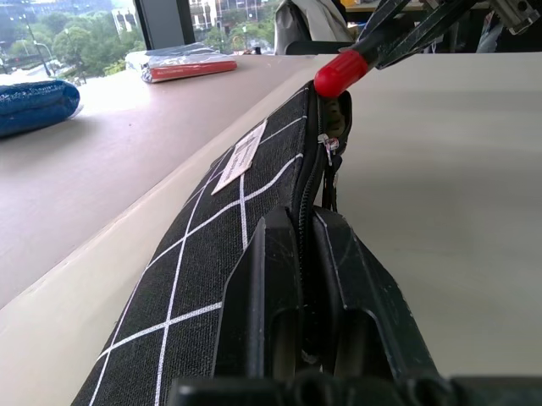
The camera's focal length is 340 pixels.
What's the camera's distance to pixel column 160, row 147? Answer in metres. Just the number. 0.349
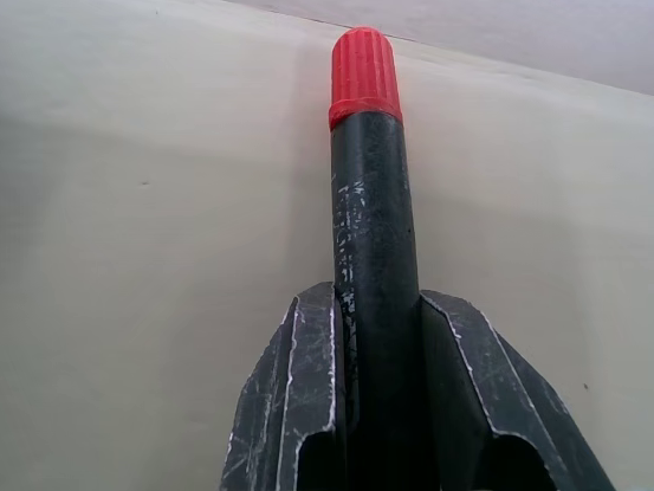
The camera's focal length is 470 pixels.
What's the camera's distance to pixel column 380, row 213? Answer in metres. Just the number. 0.095
